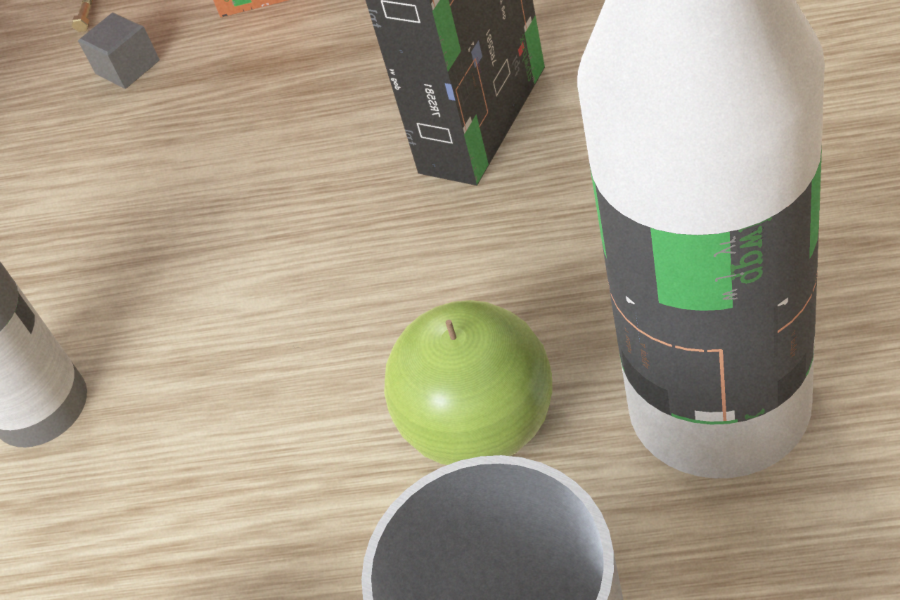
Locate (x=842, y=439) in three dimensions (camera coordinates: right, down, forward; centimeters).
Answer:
(15.9, 5.6, 52.5)

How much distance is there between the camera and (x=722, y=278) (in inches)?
16.79

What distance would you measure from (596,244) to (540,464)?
22.2 cm

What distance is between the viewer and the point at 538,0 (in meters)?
0.736

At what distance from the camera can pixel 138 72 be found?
2.491 ft

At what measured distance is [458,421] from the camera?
0.507 m

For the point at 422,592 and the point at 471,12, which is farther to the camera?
the point at 471,12

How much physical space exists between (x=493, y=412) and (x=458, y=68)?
181 mm

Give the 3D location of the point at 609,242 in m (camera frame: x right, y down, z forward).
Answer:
(0.055, -0.020, 0.447)

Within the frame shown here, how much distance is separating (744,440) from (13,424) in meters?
0.324

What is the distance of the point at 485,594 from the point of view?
47.9 centimetres

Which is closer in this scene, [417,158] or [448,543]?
[448,543]

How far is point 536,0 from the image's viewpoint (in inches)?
29.00

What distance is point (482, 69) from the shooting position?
0.628 meters

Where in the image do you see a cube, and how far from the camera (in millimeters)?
[119,50], 742 millimeters

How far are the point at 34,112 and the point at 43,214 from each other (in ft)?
0.294

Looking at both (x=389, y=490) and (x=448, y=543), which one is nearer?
(x=448, y=543)

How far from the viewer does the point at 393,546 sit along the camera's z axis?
16.37 inches
